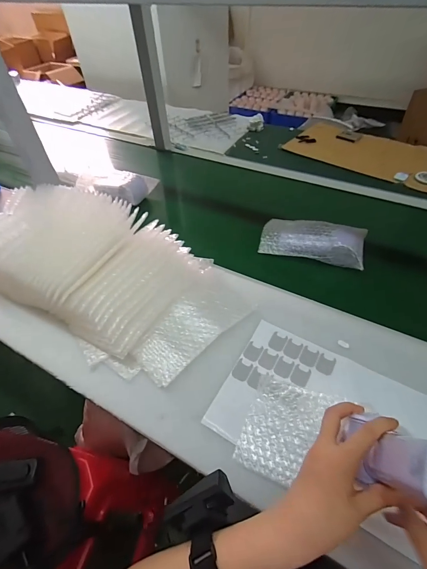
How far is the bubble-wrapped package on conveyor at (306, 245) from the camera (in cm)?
61.4
